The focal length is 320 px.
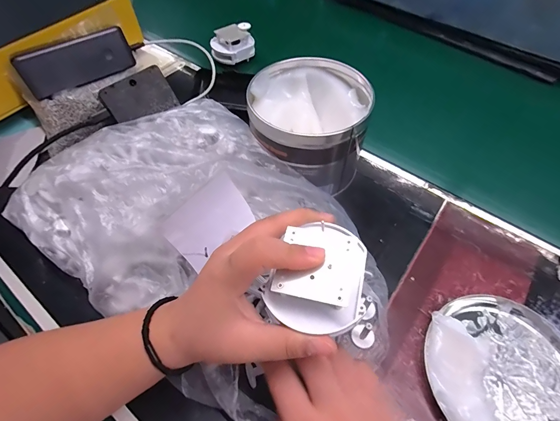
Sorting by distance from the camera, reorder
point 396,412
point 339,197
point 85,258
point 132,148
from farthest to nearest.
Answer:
point 339,197 > point 132,148 > point 85,258 > point 396,412

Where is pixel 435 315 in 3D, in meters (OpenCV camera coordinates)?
(0.136, 0.092, 0.278)

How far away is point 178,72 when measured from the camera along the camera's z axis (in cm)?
52.5

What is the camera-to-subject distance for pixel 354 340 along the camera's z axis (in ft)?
0.917

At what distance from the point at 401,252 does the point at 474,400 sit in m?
0.137

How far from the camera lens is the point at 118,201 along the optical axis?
273 millimetres

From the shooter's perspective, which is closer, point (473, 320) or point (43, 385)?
point (43, 385)

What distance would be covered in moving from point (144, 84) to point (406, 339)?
15.58 inches

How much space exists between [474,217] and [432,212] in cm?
4.6

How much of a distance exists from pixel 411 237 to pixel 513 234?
0.111 metres

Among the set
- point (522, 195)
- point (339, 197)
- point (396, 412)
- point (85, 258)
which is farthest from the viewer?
point (522, 195)

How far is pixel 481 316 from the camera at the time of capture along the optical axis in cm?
29.1

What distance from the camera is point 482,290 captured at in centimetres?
30.4

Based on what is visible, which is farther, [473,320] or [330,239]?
[473,320]

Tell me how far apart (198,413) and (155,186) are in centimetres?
18.9

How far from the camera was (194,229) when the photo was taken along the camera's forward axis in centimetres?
27.9

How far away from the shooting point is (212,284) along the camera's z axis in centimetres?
19.3

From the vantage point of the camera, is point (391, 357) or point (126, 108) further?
point (126, 108)

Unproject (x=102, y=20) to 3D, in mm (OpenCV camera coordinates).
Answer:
(-241, -258, 430)

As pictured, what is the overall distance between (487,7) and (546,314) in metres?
0.611

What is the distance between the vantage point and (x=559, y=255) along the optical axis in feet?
1.074

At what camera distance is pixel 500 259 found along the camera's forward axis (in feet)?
1.066

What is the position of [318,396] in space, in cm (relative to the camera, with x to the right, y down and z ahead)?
(2.4, 11.6, 19.7)
